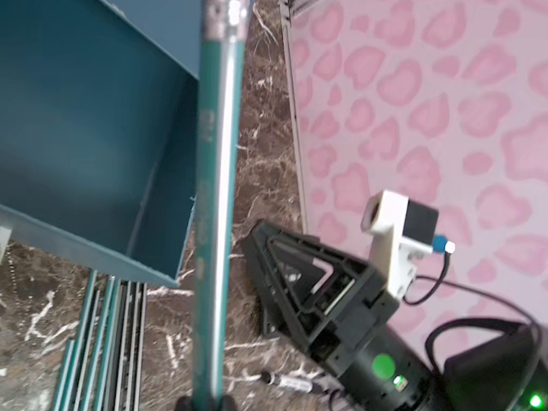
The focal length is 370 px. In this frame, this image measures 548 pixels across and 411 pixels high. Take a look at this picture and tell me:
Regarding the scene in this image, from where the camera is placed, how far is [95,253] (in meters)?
0.163

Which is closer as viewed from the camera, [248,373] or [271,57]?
[248,373]

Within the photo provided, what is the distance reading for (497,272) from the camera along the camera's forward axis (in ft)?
1.962

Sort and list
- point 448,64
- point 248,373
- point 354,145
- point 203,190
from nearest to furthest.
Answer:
point 203,190 < point 248,373 < point 448,64 < point 354,145

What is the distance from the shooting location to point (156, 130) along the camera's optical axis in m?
0.264

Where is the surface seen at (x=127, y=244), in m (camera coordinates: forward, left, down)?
(0.237, 0.101, 0.025)

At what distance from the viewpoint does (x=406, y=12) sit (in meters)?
0.671

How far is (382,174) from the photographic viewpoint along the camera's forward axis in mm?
694

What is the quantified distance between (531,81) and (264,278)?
516 mm

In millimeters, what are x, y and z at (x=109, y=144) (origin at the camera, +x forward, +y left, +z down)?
(234, 113, -39)

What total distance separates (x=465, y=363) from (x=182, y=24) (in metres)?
0.266

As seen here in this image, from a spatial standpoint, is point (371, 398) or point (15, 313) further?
point (15, 313)

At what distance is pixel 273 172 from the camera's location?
2.038ft

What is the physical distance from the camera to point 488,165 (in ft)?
1.980

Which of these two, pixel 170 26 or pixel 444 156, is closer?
pixel 170 26

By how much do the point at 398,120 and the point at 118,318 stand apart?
1.776 ft

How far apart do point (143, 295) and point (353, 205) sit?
17.59 inches

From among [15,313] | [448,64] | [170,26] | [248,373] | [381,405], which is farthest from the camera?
[448,64]

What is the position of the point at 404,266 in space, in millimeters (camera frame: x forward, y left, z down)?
(306, -96, 44)

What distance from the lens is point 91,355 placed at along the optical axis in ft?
1.139

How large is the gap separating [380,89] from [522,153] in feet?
0.753

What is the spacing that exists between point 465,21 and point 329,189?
1.057 feet

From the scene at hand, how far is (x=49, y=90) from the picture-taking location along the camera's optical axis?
0.208m
